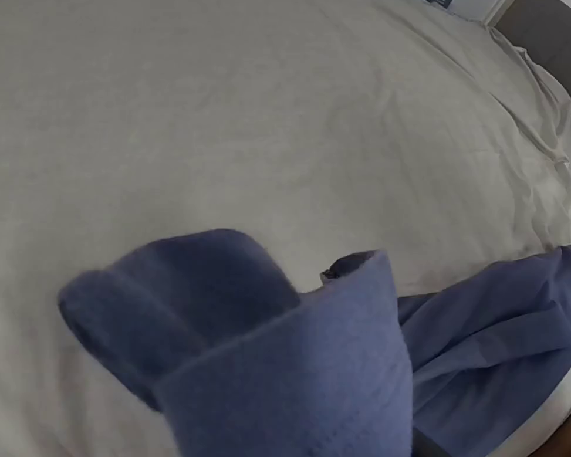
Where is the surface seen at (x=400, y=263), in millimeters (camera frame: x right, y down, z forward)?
(98, 29, 272)

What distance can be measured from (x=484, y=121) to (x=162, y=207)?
0.507 meters

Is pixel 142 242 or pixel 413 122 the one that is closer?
pixel 142 242

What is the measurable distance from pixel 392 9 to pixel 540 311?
2.378 ft

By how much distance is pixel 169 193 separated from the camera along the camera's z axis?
24.8 cm

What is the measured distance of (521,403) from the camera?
0.211 meters

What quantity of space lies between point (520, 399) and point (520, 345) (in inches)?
1.98

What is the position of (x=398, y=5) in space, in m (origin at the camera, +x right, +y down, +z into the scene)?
(0.264, -0.586, 0.706)

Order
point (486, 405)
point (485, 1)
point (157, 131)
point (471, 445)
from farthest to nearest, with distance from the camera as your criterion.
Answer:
1. point (485, 1)
2. point (157, 131)
3. point (486, 405)
4. point (471, 445)

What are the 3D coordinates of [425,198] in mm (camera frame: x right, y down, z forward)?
(144, -33, 324)

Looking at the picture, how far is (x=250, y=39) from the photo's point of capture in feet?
1.303

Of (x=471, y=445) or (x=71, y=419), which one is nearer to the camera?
(x=71, y=419)

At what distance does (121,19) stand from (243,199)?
1.121ft

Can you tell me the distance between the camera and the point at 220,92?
323 mm

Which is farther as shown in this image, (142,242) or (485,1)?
(485,1)

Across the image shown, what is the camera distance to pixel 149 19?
375 mm

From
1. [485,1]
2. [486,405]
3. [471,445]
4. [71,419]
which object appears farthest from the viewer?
[485,1]

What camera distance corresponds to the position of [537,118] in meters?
0.574

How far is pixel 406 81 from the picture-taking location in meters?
0.454

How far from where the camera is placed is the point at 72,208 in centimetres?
21.9

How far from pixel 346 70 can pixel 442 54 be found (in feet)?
0.994

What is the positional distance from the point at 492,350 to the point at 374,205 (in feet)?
0.557

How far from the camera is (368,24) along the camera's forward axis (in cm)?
54.2
